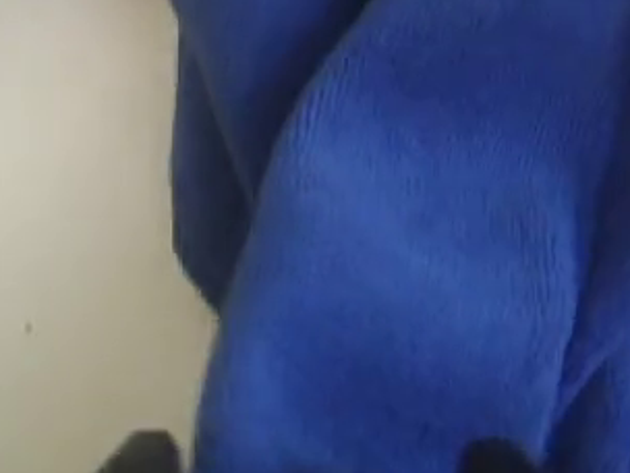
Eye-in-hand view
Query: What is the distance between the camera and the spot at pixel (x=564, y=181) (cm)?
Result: The camera is 16.5 cm from the spot at pixel (x=564, y=181).
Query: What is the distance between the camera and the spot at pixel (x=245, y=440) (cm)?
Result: The camera is 13.3 cm from the spot at pixel (x=245, y=440).
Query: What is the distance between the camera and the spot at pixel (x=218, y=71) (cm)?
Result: The camera is 18.2 cm from the spot at pixel (x=218, y=71).
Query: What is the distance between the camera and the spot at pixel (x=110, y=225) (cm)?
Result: The camera is 21.6 cm from the spot at pixel (x=110, y=225).
